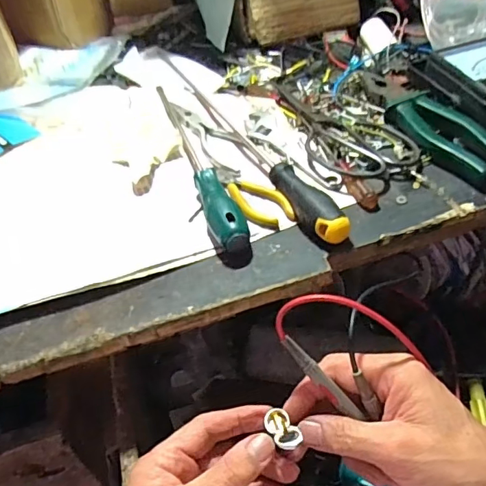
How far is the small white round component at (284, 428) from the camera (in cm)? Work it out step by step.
Edge pixels: (268, 410), (296, 448)
Physical size ~ 3.0 cm
Size in pixels = sqrt((296 - 268)**2 + (448 - 410)**2) = 47 px
Focal length ~ 480 px
Distance from the camera = focal length * physical size / size in pixels = 480 * 3.0 / 47 = 30.6 cm
